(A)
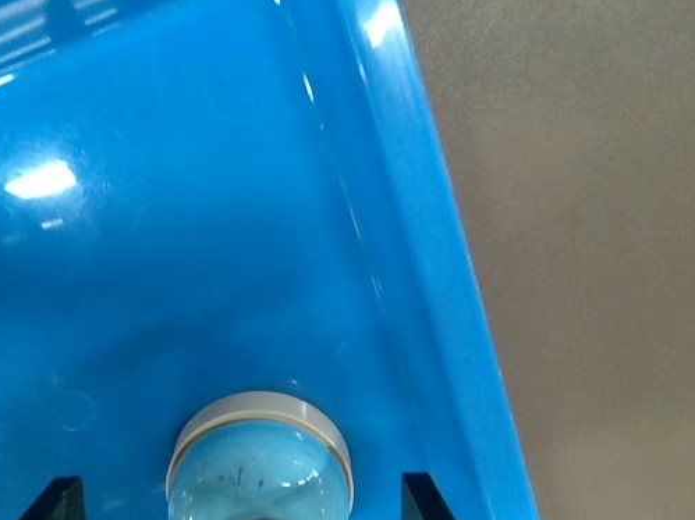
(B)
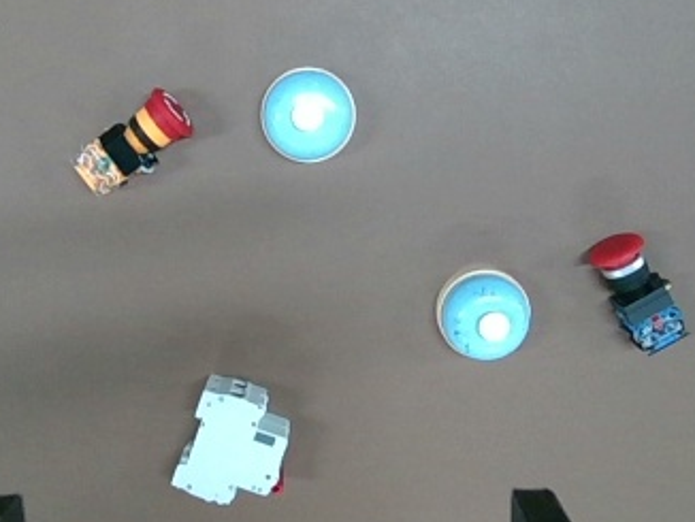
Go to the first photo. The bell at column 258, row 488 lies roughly 8mm from the fingertips.
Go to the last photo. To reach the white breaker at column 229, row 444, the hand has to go left.
